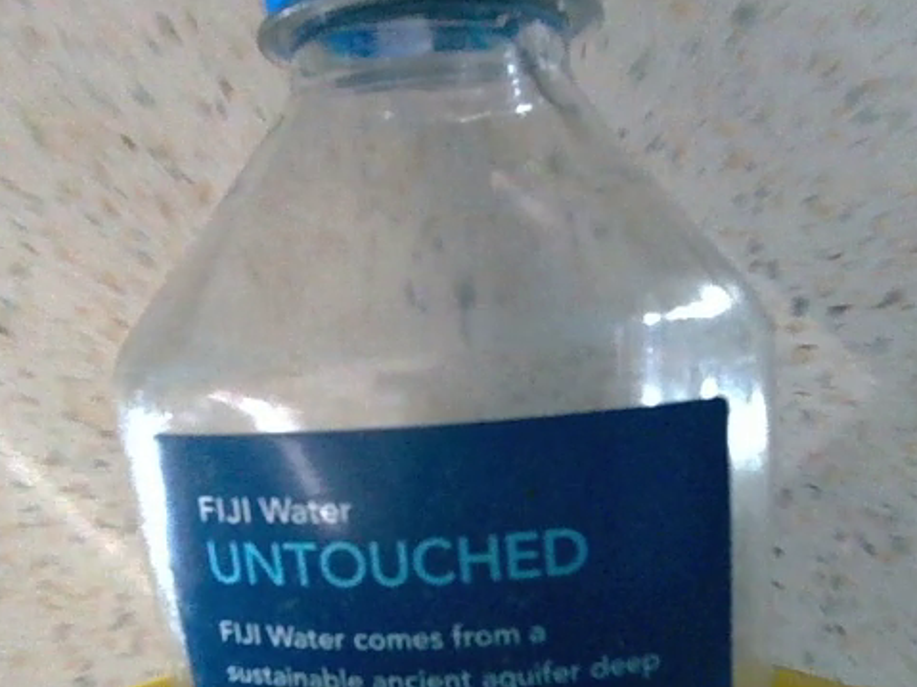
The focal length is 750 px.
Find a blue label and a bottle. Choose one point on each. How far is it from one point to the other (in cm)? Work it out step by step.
Blue label: pixel (458, 630), depth ≈ 5.2 cm
Bottle: pixel (445, 381), depth ≈ 5.2 cm
Gap in the image plane ≈ 1.7 cm
Depth gap = 5.2 - 5.2 = 0.0 cm
Total distance = √(gap in the image plane² + depth gap²) = √(1.7² + 0.0²) = 1.7 cm
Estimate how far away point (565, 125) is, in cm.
6.7
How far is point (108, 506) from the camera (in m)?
0.141
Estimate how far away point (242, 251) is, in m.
0.061
